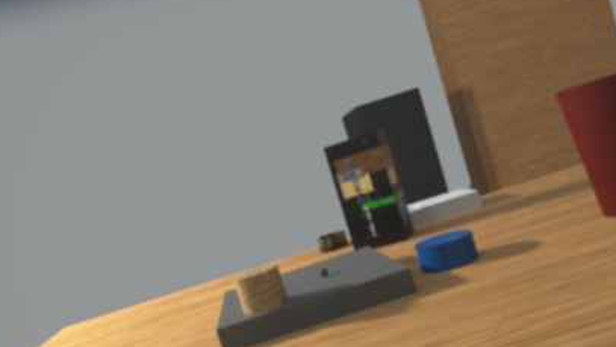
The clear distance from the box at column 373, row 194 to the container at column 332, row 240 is 3.4cm.
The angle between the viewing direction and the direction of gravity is 89 deg.
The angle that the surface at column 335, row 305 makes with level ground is 90 deg.
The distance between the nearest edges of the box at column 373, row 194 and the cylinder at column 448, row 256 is 14.3cm.
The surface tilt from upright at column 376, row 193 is 0 deg.
